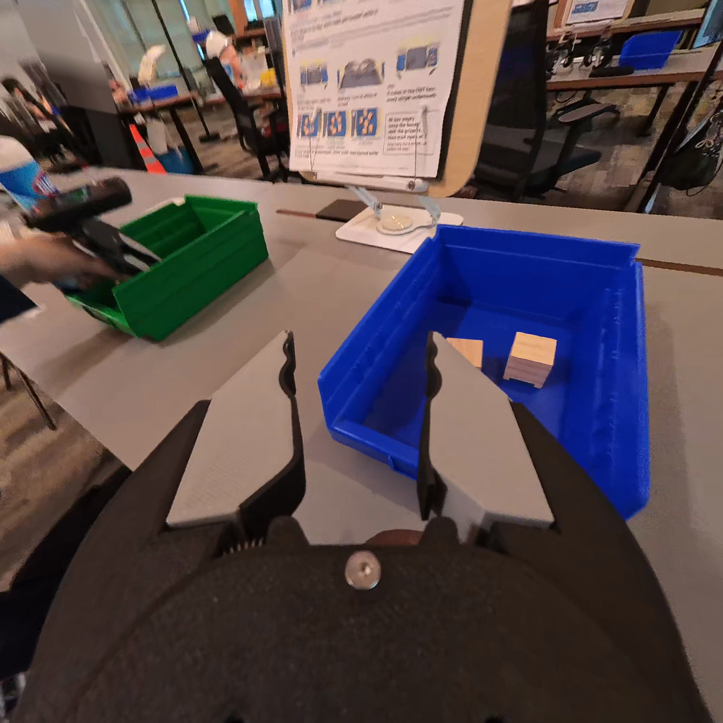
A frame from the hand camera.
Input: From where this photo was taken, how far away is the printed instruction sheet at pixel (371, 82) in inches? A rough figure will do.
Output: ~16 inches
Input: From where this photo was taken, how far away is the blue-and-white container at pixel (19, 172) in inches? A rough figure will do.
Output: ~25 inches
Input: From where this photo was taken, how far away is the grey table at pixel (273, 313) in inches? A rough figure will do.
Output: ~19 inches
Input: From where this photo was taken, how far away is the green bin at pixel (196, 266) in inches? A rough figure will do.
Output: ~19 inches
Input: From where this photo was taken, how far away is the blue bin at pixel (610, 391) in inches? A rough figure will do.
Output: ~9 inches
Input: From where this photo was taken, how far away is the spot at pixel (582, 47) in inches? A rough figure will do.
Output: ~69 inches
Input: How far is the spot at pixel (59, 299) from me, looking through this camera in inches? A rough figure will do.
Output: ~24 inches
